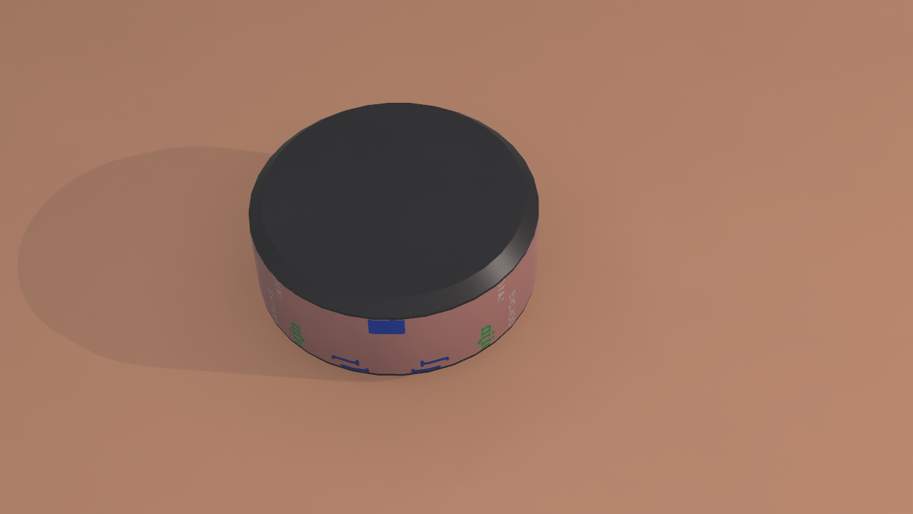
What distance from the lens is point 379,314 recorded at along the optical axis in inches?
16.28

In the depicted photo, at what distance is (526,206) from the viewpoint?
43.5 cm

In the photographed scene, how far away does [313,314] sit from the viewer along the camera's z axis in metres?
0.422

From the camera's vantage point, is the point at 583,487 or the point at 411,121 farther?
the point at 411,121

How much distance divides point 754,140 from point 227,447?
20.2 cm

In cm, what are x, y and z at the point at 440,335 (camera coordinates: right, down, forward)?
(-0.5, 2.2, 42.3)

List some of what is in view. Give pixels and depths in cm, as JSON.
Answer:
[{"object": "can", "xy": [395, 238], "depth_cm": 42.7}]

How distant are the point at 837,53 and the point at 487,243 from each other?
6.85 inches

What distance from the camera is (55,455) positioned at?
42.3cm

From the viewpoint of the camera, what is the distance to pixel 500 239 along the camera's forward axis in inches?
16.77

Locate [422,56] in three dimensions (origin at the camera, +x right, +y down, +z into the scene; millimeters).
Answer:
(-12, -70, 528)

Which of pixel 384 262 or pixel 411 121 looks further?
pixel 411 121

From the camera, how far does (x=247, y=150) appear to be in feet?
1.638

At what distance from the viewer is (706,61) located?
1.721 ft

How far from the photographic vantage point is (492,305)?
0.426 meters

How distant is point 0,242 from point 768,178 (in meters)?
0.246

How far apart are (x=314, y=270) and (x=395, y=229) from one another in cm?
2.7

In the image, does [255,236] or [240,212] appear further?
[240,212]
